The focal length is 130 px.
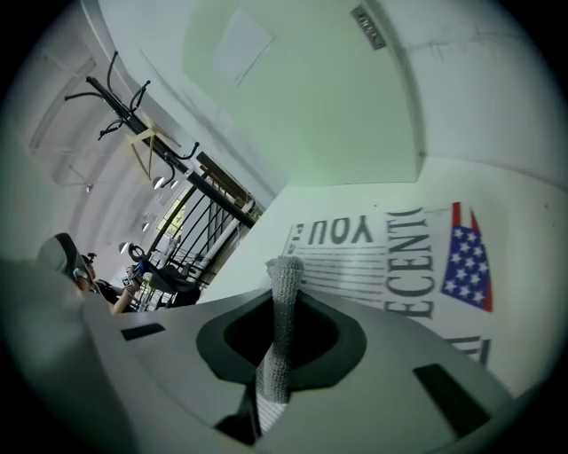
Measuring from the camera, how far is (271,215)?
289 millimetres

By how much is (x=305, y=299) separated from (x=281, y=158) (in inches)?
8.93

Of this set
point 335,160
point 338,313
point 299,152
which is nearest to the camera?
point 338,313

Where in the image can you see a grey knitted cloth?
(282, 356)

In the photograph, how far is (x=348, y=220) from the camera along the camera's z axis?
0.12 m

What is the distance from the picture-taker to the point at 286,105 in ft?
0.42

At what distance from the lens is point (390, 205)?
13.2 centimetres

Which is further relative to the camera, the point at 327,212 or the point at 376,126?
the point at 327,212

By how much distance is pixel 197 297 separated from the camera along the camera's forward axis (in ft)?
4.19

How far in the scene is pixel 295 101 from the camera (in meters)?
0.12

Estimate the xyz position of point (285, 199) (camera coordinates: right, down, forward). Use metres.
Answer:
(0.002, -0.054, 0.290)

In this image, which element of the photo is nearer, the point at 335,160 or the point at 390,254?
the point at 390,254

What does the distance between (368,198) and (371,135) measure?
0.08 m

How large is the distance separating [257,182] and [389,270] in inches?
29.45

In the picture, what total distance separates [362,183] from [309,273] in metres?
0.15

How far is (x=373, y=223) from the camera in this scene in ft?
0.33

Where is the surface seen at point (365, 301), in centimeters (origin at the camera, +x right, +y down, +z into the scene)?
(5.3, 5.0, 7.4)

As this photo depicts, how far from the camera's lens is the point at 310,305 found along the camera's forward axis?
0.247 ft
